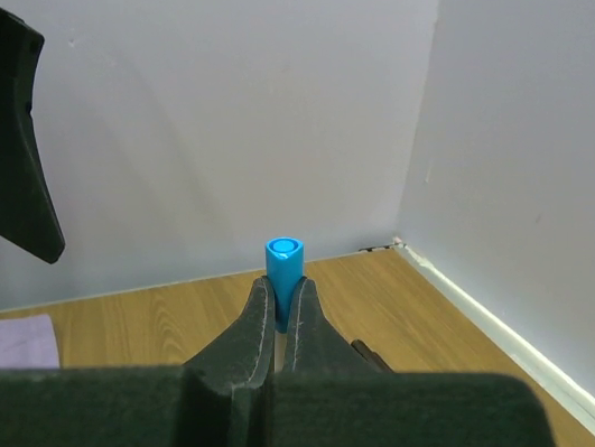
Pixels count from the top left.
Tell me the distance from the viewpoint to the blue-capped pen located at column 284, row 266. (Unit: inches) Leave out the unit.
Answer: 5.3
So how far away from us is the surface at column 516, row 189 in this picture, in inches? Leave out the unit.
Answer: 18.3
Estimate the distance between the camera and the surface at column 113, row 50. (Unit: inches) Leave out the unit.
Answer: 16.6
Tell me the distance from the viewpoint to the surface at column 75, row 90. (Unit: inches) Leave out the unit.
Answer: 16.7
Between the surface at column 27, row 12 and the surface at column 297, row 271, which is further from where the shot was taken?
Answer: surface at column 27, row 12
